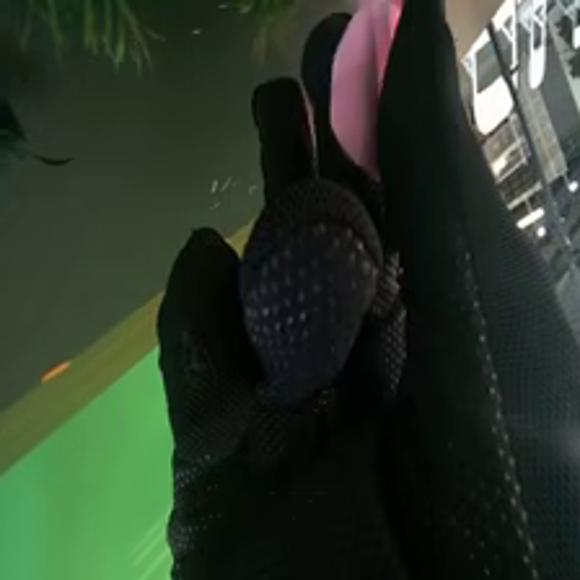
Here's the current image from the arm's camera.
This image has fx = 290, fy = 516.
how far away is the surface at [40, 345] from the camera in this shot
Close to 18 centimetres.

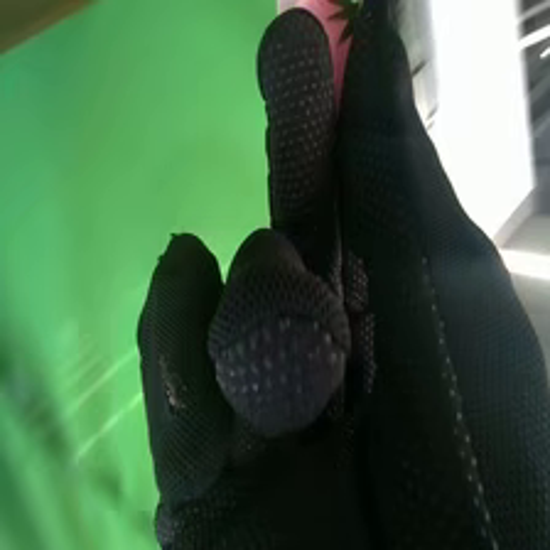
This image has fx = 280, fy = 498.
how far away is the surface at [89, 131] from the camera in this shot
Close to 29 centimetres.

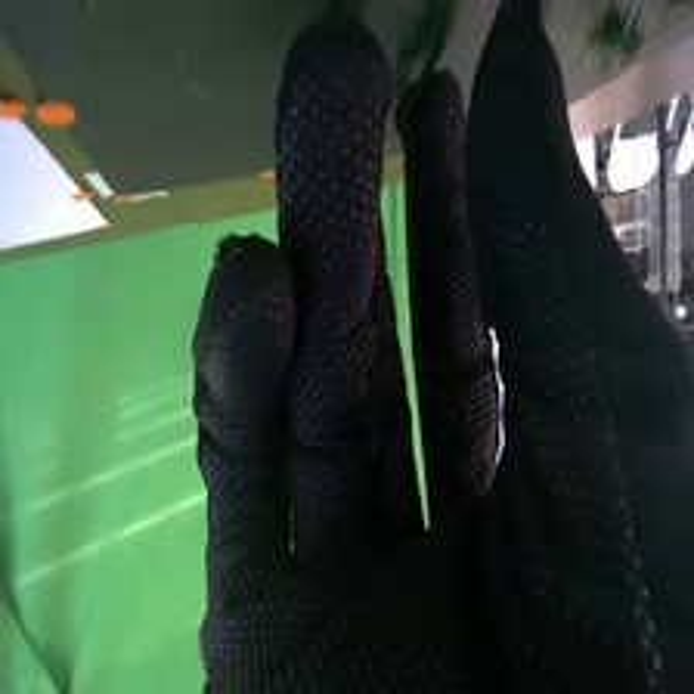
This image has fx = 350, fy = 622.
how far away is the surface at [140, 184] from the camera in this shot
Close to 23 centimetres.

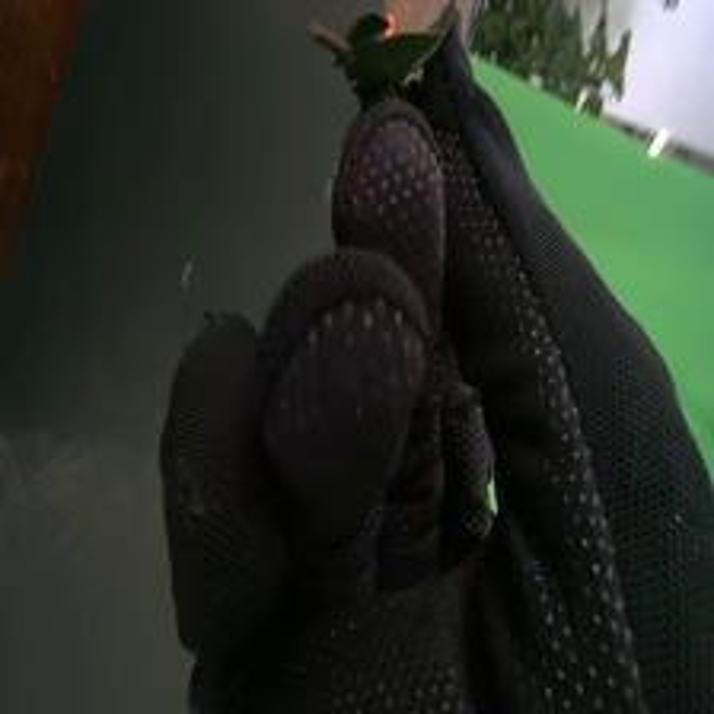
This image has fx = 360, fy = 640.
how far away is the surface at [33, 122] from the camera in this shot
Close to 9 centimetres.

